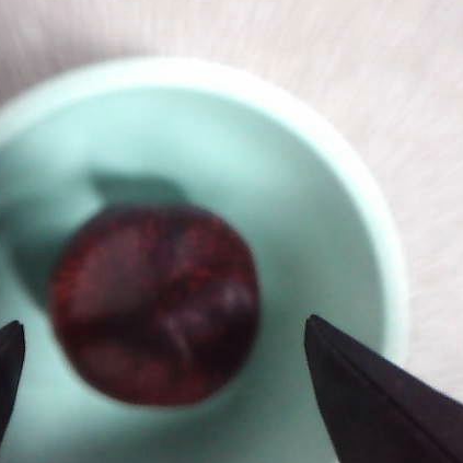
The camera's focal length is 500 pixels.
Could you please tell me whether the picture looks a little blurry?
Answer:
Yes, it does.
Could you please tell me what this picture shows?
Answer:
A round, dark red object that looks like a plum sits in a pale green bowl on a light surface, with two dark gripper fingers at the edges of the view.
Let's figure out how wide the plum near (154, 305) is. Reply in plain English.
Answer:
The width of the plum near (154, 305) is 5.3 cm.
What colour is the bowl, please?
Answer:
Pale mint green.
